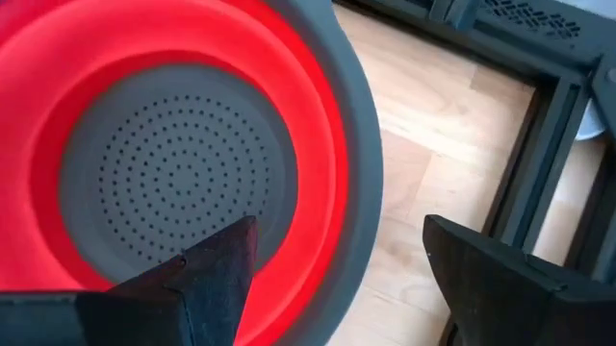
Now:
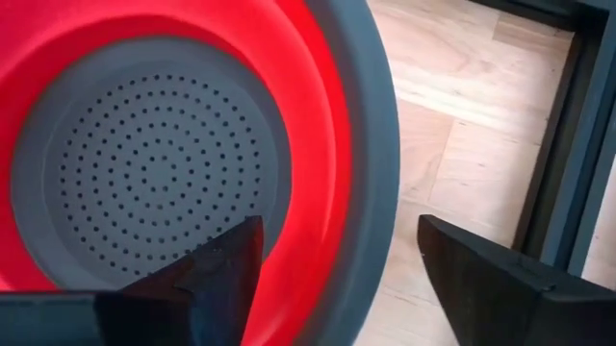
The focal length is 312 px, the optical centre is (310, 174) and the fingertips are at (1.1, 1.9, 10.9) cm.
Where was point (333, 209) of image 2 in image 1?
[332, 217]
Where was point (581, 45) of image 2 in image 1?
[539, 102]
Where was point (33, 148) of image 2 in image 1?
[78, 151]
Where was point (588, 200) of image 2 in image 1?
[531, 226]
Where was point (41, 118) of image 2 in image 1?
[87, 126]
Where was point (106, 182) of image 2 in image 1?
[138, 183]
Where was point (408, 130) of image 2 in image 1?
[394, 157]
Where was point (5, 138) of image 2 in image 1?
[58, 142]
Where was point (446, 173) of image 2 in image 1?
[423, 196]
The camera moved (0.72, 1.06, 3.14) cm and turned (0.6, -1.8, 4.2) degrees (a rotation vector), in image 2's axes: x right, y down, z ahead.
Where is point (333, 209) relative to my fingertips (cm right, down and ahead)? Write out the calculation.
In image 1: (332, 217)
Lens distortion: small
Without the rotation = (332, 217) rotated by (-0.6, 1.8, -4.2) degrees = (345, 218)
Shift in x = 345 - 333 = 12 px
Pixels from centre = 345 - 310 = 35 px
Depth = (focal length * move right - pixels from centre * move ahead) / shift = (312 * 0.72 - 35 * 3.14) / 12 = (224.64 - 109.9) / 12 = 114.74 / 12 = 9.6 cm
Right of the camera = (x - centre x) * depth / focal length = (333 - 310) * 9.6 / 312 = 0.7 cm
Down from the camera = (y - centre y) * depth / focal length = (209 - 174) * 9.6 / 312 = 1.1 cm
From the fingertips = (right, down, depth) - fingertips = (0.7, 1.1, 9.6) - (1.1, 1.9, 10.9) = (-0.4, -0.8, -1.3) cm
Between the fingers? maybe
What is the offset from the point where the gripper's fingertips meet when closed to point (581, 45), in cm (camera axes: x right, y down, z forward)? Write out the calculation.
In image 1: (539, 102)
Lens distortion: small
Without the rotation = (539, 102) rotated by (-0.6, 1.8, -4.2) degrees = (548, 86)
Shift in y = 86 - 45 = 41 px
Pixels from centre = 86 - 174 = -88 px
Depth = (focal length * move down - pixels from centre * move ahead) / shift = (312 * 1.06 - (-88) * 3.14) / 41 = (330.72 - (-276.32)) / 41 = 607.04 / 41 = 14.8 cm
Right of the camera ~ 13.1 cm
Down from the camera ~ -6.2 cm
From the fingertips = (right, down, depth) - fingertips = (13.1, -6.2, 14.8) - (1.1, 1.9, 10.9) = (12.0, -8.1, 3.9) cm
Between the fingers? no
